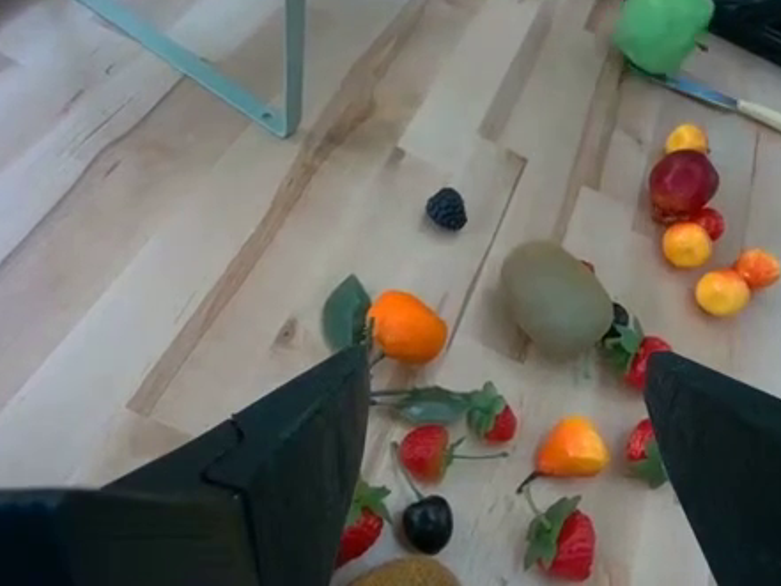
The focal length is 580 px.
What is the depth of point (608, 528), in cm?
30.0
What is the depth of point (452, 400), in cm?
30.7
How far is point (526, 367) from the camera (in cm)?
33.5
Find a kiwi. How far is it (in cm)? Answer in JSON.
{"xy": [556, 296], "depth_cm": 31.9}
